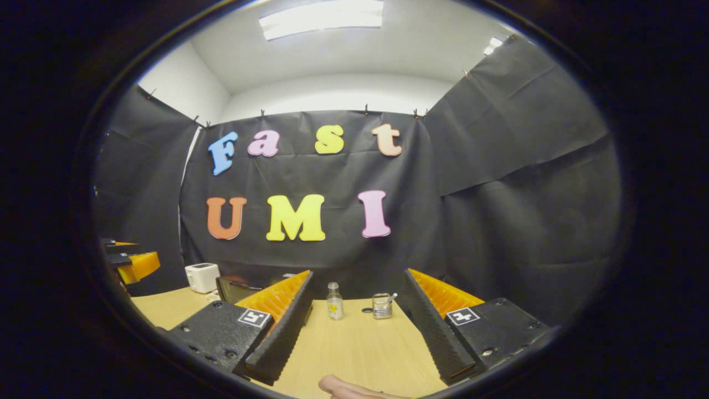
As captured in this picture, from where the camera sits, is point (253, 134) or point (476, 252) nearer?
point (476, 252)

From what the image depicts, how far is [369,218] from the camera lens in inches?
40.96

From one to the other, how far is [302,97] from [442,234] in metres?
2.048

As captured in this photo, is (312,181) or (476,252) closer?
(476,252)

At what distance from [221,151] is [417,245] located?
156.8 cm

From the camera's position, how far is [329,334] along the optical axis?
0.446 meters

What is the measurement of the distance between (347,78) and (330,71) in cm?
34.5

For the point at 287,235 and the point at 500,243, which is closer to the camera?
the point at 500,243

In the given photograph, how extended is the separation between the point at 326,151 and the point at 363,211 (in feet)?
1.694

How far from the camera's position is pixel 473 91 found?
657 mm

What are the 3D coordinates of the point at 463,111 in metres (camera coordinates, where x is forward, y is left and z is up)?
(0.785, -0.649, 0.628)

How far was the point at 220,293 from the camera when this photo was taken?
1.501 feet

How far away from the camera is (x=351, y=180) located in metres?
1.097

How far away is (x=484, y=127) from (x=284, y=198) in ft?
4.038

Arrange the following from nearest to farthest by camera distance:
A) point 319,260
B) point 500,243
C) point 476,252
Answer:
1. point 500,243
2. point 476,252
3. point 319,260

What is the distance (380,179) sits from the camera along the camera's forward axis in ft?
3.654

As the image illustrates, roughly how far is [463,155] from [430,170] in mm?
296

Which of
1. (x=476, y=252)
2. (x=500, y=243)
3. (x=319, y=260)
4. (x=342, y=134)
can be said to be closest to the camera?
(x=500, y=243)

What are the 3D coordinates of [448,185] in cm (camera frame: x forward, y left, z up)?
(99.0, -57.1, 12.7)

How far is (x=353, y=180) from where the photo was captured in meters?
1.095

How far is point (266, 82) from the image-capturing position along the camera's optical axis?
1.752 m

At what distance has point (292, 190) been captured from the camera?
1051mm

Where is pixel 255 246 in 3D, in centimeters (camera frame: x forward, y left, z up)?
(91.3, 59.6, -29.3)
